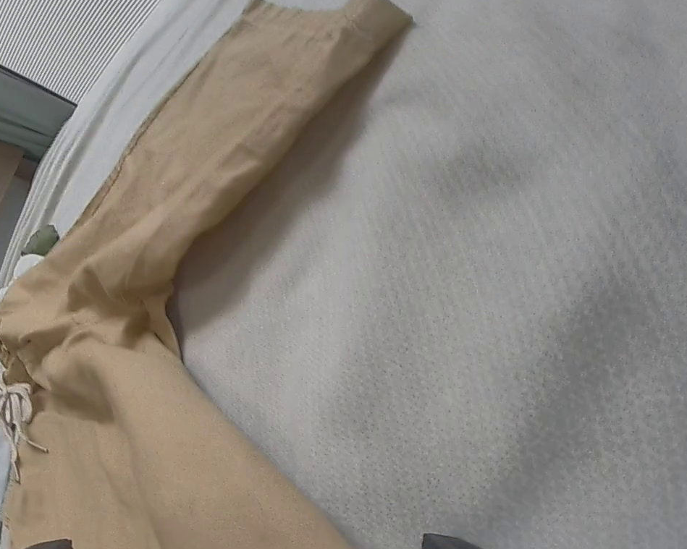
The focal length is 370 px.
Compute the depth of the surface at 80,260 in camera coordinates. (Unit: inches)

Looks like 10.9 in.

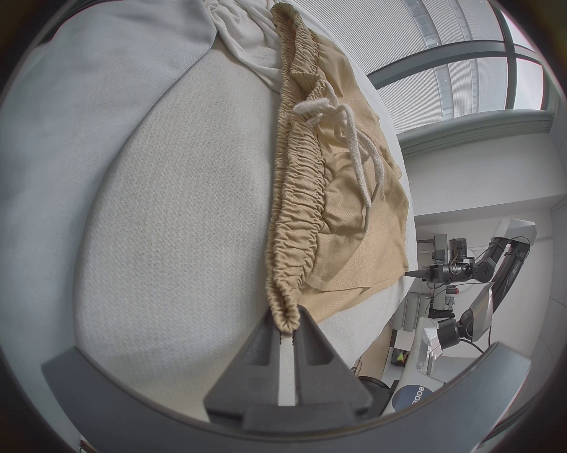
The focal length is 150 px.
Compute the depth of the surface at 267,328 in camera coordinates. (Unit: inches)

Looks like 2.5 in.

